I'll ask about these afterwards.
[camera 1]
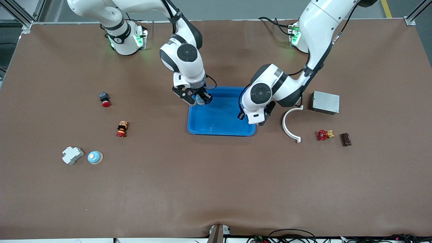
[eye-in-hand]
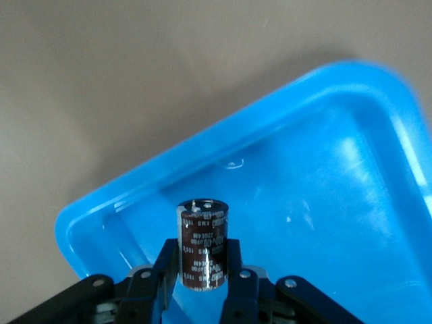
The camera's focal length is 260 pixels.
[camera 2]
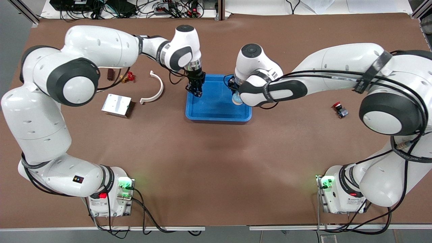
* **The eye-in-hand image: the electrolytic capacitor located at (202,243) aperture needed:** 0.027 metres
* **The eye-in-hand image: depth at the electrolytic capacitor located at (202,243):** 0.144 metres
